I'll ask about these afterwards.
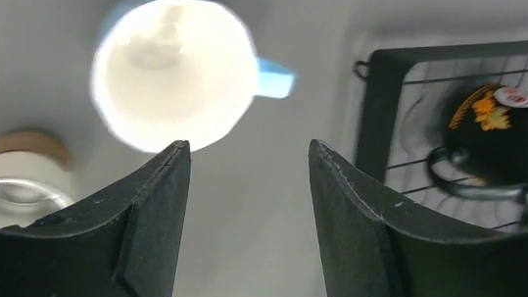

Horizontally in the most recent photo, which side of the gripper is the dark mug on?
Right.
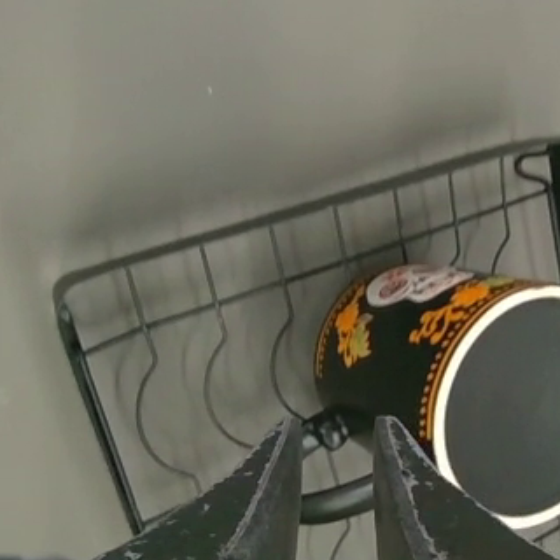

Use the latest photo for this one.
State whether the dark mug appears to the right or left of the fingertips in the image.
Right.
